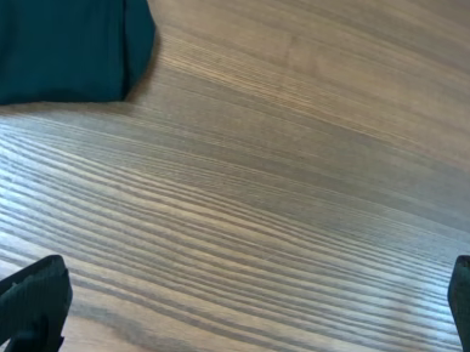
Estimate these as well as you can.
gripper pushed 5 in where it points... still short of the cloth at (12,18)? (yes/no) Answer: yes
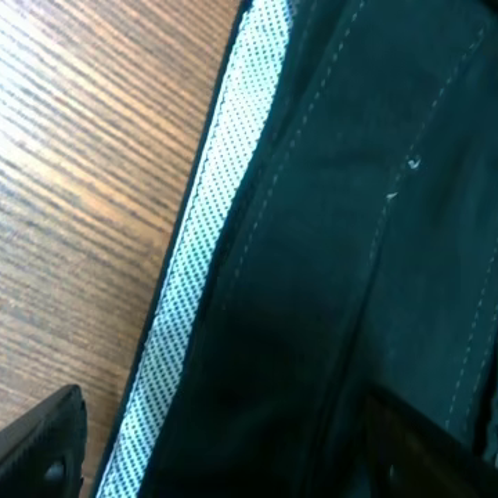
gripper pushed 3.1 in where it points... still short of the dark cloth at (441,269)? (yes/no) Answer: no
